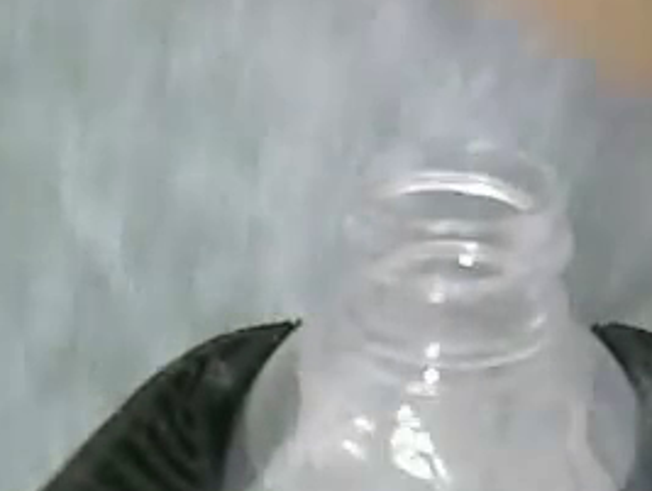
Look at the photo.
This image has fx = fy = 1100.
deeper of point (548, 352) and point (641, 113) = point (641, 113)
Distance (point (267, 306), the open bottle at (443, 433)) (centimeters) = 7
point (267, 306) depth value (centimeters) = 19
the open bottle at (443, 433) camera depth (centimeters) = 12
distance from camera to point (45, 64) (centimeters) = 18
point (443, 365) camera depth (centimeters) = 12
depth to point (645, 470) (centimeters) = 11
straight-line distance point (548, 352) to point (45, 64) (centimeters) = 10
